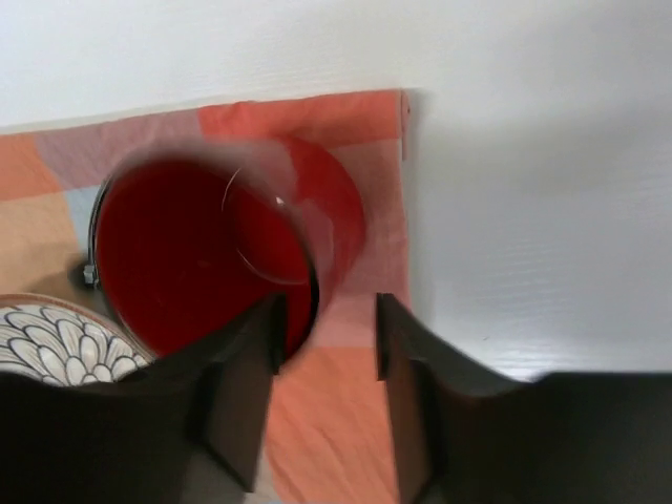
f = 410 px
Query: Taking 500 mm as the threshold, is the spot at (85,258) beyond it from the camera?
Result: nope
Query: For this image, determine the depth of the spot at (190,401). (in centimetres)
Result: 6.5
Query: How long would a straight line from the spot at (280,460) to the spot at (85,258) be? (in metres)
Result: 0.171
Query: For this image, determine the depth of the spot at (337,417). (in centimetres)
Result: 23.4
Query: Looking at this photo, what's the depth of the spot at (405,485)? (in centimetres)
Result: 7.9
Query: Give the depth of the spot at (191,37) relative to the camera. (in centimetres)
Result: 20.6
